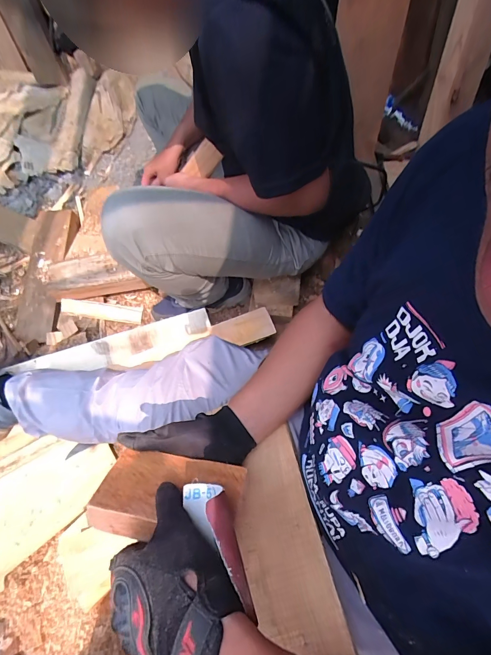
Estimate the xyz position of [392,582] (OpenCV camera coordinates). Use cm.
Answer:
(12.9, 22.4, 29.6)

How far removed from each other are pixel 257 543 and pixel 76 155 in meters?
1.47

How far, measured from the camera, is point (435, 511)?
0.24 m

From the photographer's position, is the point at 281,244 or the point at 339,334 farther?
the point at 281,244

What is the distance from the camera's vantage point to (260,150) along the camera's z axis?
1.514 feet

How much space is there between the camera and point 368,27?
32.46 inches

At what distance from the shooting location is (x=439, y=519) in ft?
0.75

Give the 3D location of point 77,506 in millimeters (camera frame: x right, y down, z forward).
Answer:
(-361, 387, 729)

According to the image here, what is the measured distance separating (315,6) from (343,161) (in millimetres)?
241

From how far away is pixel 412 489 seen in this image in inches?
10.15

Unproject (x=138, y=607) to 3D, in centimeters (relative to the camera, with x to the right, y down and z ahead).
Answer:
(-8.6, 22.4, 27.0)

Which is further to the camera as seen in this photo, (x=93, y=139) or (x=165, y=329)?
(x=93, y=139)

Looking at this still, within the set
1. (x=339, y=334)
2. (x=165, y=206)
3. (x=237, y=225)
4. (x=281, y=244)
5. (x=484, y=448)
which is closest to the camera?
(x=484, y=448)

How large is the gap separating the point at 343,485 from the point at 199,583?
0.15 meters

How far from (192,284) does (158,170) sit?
1.308 feet

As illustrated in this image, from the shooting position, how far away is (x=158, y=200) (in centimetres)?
56.0

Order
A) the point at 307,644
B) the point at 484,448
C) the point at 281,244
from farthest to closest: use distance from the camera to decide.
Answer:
the point at 281,244 → the point at 307,644 → the point at 484,448

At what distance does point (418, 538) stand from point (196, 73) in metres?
0.57

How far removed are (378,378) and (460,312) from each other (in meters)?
0.08

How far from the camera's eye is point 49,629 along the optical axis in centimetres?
66.9

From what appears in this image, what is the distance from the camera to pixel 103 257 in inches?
39.22

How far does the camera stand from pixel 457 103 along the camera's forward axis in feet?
3.15

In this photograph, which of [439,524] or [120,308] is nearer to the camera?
[439,524]
